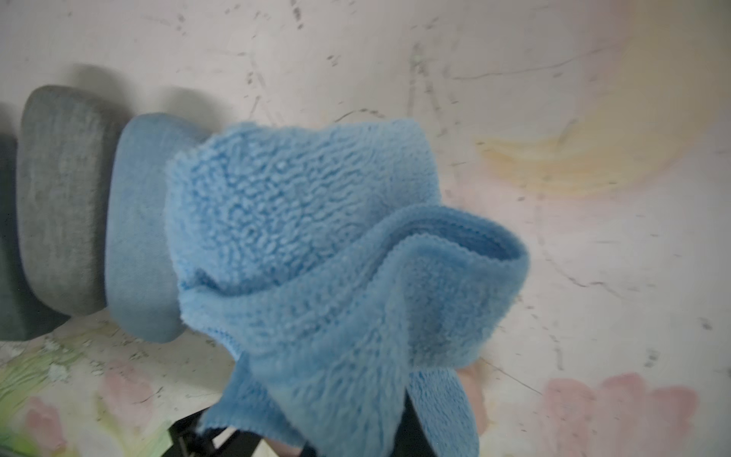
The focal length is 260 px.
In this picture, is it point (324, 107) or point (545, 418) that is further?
point (545, 418)

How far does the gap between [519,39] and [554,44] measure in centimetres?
2.0

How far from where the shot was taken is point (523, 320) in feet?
0.616

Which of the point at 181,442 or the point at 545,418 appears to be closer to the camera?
the point at 181,442

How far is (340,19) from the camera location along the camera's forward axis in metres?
0.161

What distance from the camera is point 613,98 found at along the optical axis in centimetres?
15.2

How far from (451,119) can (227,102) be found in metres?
0.154

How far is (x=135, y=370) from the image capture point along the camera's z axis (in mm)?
248

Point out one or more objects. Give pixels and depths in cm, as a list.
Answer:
- blue case (138, 229): 16.9 cm
- cloth (324, 245): 5.9 cm
- grey case (59, 197): 17.3 cm

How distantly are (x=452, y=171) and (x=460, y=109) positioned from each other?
3.7 cm

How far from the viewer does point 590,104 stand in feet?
0.505

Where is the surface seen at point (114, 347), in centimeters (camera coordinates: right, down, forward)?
(-23.7, 10.9, 24.5)

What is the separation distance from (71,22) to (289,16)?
0.163m

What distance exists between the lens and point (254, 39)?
0.170 metres

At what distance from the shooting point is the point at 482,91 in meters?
0.160

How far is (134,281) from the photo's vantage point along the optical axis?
179mm

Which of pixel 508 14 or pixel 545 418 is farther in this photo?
pixel 545 418

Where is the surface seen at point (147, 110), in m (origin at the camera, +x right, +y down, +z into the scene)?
(-0.159, -0.079, 0.190)
